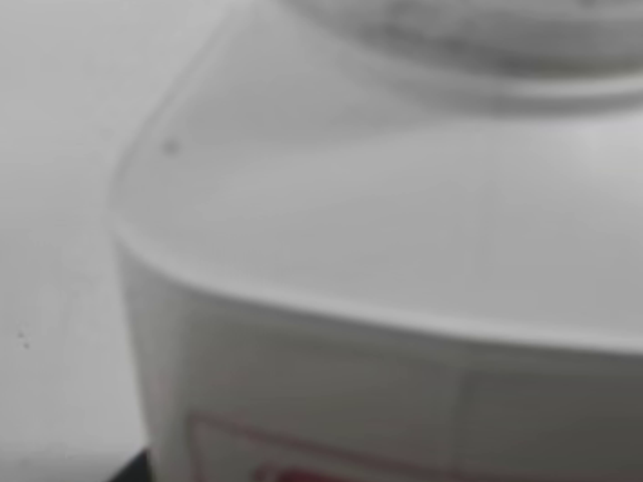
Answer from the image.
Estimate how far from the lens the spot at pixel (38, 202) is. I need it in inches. 8.5 in
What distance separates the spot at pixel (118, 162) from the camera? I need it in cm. 22.4 cm
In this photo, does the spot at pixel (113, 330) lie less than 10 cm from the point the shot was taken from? no
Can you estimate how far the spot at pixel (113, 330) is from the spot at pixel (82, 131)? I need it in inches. 3.1 in
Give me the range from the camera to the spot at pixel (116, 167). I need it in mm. 222 mm
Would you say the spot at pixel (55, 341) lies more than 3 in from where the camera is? yes
